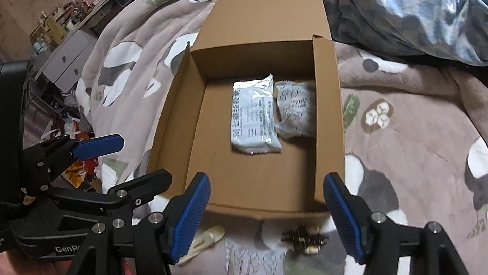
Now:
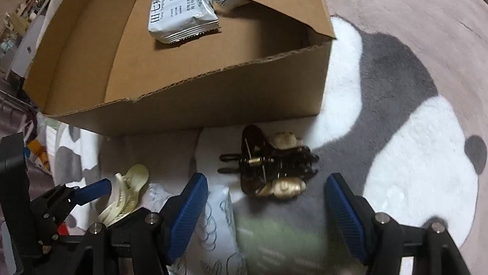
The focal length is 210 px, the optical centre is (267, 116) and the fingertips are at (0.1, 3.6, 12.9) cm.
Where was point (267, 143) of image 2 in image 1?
[306, 230]
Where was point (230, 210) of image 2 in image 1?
[284, 258]
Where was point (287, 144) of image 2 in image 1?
[315, 230]
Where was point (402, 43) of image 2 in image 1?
[386, 177]
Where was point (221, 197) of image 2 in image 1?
[282, 253]
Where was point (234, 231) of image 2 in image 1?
[283, 268]
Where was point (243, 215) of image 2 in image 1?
[287, 258]
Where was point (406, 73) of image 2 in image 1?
[383, 196]
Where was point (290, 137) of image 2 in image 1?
[317, 227]
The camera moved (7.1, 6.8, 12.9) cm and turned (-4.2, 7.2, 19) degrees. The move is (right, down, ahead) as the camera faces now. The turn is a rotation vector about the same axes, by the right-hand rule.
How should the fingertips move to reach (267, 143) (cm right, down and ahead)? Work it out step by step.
In image 1: (306, 230)
Lens distortion: too large to triangulate
Depth by eye ≈ 13.7 cm
Right of the camera = (x - centre x) * depth / focal length = (267 - 267) * 13.7 / 210 = 0.0 cm
Down from the camera = (y - centre y) * depth / focal length = (143 - 116) * 13.7 / 210 = 1.8 cm
From the fingertips = (right, down, depth) - fingertips = (0.0, 1.8, 13.7) - (0.1, 3.6, 12.9) = (-0.1, -1.8, 0.8) cm
If I closed now, would that point be between the fingertips? maybe
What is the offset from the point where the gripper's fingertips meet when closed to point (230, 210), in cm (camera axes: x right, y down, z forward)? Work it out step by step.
In image 1: (284, 258)
Lens distortion: too large to triangulate
Depth by eye ≈ 14.1 cm
Right of the camera ≈ -2.7 cm
Down from the camera ≈ 6.9 cm
From the fingertips = (right, down, depth) - fingertips = (-2.7, 6.9, 14.1) - (0.1, 3.6, 12.9) = (-2.8, 3.3, 1.2) cm
If I closed now, would that point be between the fingertips? no
